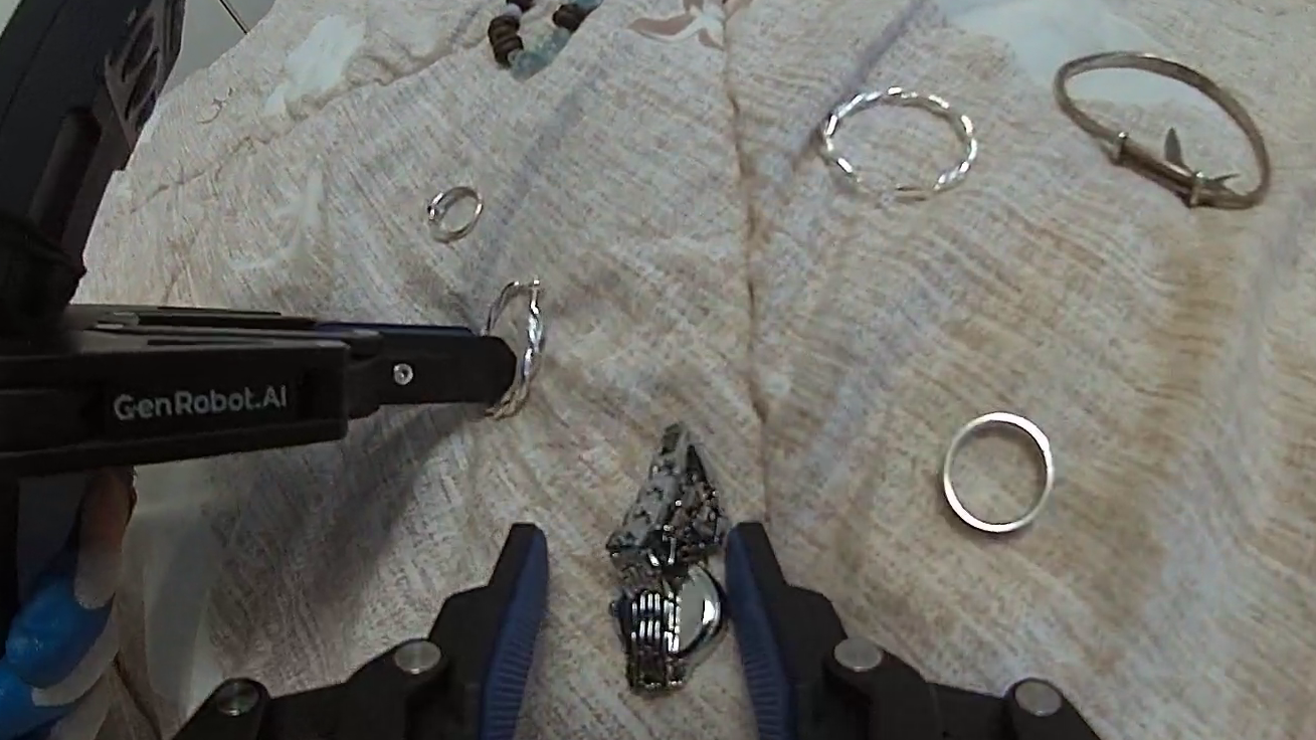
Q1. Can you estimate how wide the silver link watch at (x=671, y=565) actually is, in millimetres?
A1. 19 mm

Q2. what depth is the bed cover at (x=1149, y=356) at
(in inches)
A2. 3.4 in

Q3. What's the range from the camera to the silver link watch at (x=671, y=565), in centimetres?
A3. 10.9 cm

